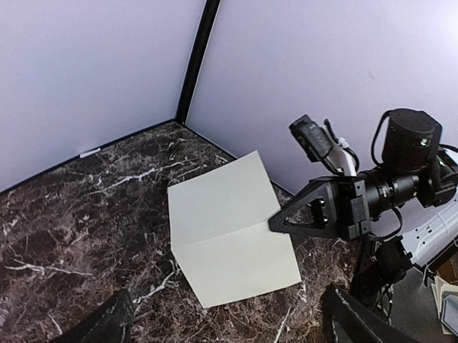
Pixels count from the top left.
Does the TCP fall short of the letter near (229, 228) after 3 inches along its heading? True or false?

True.

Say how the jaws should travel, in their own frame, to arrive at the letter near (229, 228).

Right: 0.2 inches, down: 3.3 inches, forward: 6.5 inches.

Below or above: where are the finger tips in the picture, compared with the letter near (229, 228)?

Below.

